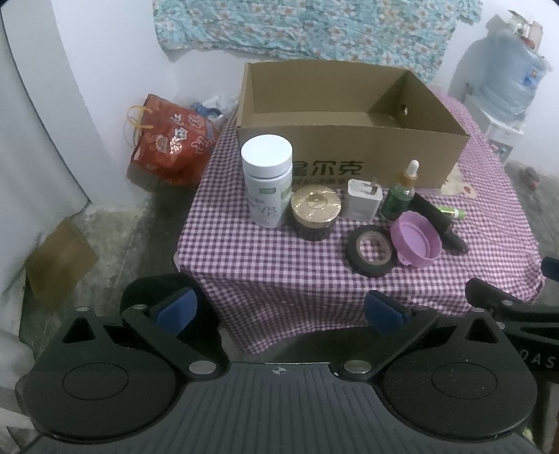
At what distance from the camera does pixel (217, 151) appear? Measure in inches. 15.8
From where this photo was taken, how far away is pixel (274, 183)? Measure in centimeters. 24.3
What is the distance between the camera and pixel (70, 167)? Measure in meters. 0.712
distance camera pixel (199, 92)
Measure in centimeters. 106.5
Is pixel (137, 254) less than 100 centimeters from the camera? yes
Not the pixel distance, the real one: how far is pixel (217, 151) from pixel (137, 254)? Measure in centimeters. 63.1
